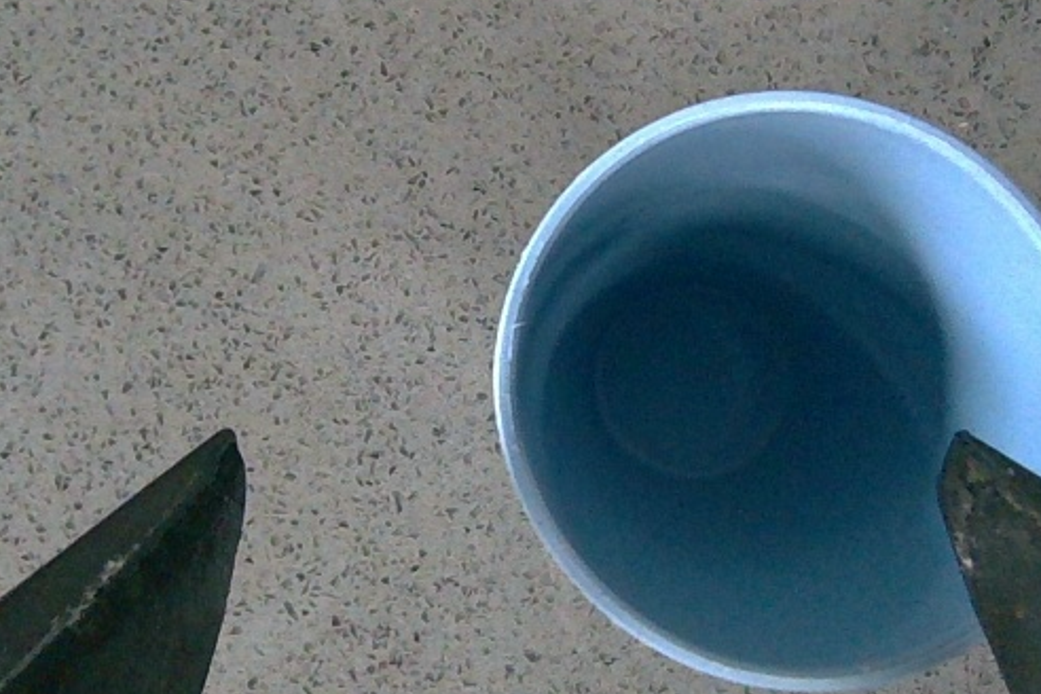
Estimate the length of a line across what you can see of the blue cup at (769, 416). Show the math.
Real size ≈ 7.6 cm
Edge pixels: (608, 617), (978, 156)
Size in pixels = sqrt((978 - 608)^2 + (617 - 156)^2) = 591 px
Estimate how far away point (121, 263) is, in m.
0.227
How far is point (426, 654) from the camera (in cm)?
20.7
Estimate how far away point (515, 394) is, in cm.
11.0
